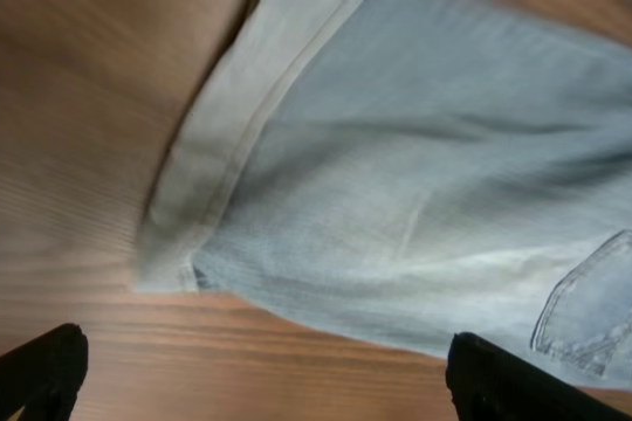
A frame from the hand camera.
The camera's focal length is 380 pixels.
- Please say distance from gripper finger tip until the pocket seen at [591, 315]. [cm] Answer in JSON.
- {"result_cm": 37.4}
